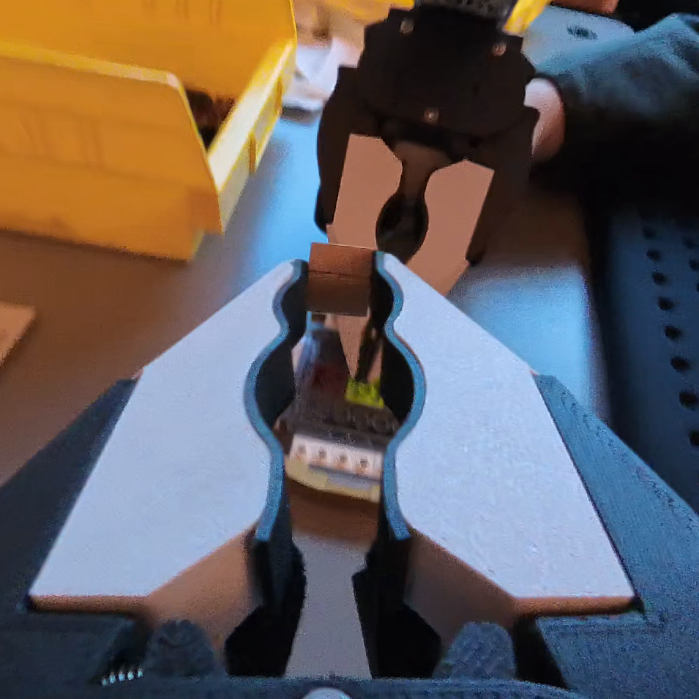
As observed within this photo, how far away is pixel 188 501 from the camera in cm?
7.6

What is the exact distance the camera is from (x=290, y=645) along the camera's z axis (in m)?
0.191

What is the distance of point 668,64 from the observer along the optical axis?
365 mm

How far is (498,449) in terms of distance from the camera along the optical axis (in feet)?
0.273

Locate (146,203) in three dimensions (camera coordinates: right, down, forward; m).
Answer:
(-0.096, -0.070, 0.273)

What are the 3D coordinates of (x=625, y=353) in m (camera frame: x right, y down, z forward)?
(0.131, 0.001, 0.281)

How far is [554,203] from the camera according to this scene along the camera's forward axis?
15.59 inches

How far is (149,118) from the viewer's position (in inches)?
9.28

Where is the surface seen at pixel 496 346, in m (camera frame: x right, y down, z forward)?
(0.025, -0.001, 0.102)

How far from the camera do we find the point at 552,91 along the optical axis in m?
0.352

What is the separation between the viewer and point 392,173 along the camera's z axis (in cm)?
24.4

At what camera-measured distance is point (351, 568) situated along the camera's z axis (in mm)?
210
